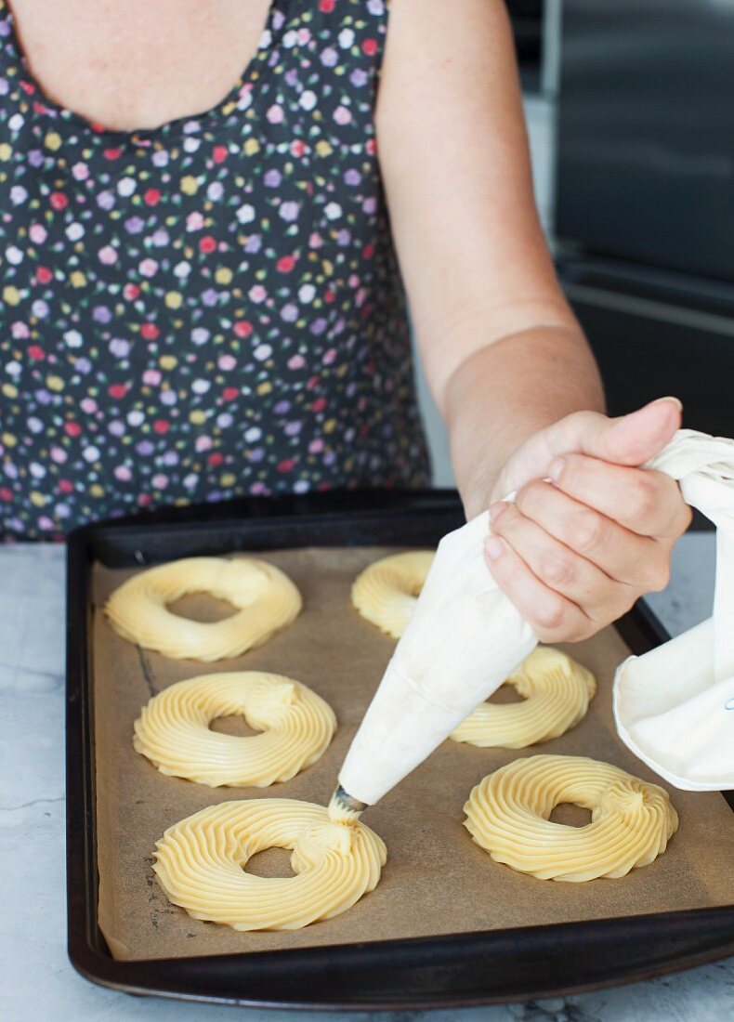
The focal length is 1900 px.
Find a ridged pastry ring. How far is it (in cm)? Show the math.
Location: (255, 898)
Opposite edges: (153, 866), (385, 861)
Apparent size = √((385 - 153)² + (866 - 861)²) = 232 px
Real size ≈ 9.3 cm
Depth = focal length · real size / apparent size = 1900 · 9.3 / 232 = 76.2 cm
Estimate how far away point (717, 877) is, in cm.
77.5
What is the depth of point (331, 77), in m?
0.979
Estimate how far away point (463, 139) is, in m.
0.958
